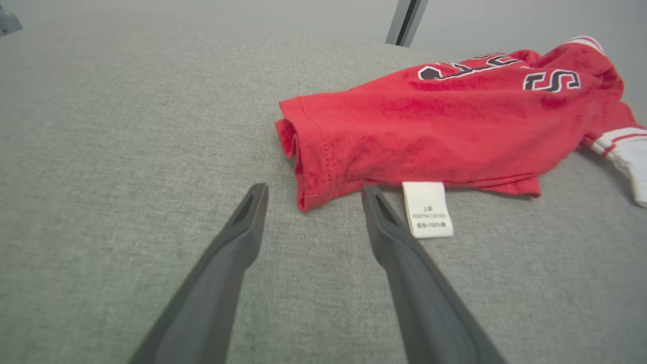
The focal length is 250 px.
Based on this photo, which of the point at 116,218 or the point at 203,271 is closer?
the point at 203,271

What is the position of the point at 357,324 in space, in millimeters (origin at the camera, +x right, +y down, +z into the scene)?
(14, 65, 106)

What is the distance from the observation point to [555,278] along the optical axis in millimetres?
131

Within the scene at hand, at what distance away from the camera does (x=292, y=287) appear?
0.111 meters

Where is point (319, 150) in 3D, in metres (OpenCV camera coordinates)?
(-0.002, -0.012, 0.129)

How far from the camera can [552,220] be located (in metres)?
0.157

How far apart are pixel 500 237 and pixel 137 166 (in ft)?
0.695

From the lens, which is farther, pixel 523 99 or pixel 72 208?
pixel 523 99

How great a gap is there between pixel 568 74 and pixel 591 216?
5.94 inches

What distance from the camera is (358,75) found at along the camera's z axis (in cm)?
25.2

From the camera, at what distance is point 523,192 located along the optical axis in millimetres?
162

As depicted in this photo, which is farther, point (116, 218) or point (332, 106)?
point (332, 106)

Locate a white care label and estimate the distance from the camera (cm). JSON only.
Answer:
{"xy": [427, 209], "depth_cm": 14.0}

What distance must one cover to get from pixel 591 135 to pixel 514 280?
174 mm

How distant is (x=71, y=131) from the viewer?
0.148m

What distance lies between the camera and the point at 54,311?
0.299 ft

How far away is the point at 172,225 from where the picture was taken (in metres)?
0.119

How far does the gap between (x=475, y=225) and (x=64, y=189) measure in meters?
0.225
